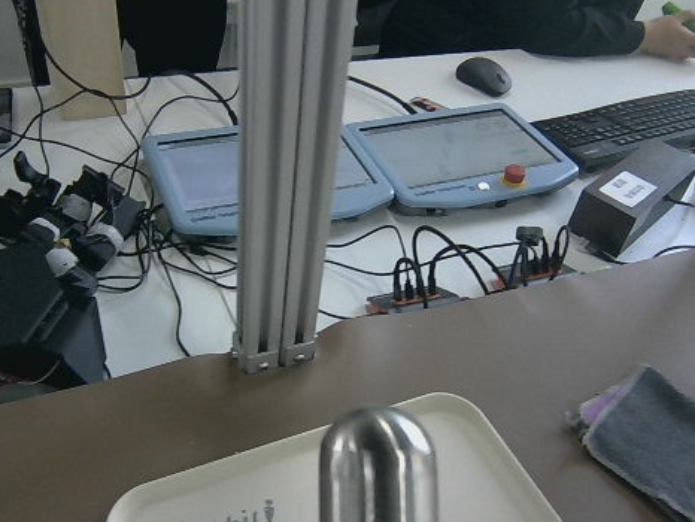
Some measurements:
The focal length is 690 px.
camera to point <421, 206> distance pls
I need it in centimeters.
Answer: 92.7 cm
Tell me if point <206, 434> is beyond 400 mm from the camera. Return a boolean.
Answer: true
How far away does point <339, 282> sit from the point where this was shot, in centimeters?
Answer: 81.9 cm
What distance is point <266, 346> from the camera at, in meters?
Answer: 0.567 m
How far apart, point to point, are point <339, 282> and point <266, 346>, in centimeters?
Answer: 26.3 cm
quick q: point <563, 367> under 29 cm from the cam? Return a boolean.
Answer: false
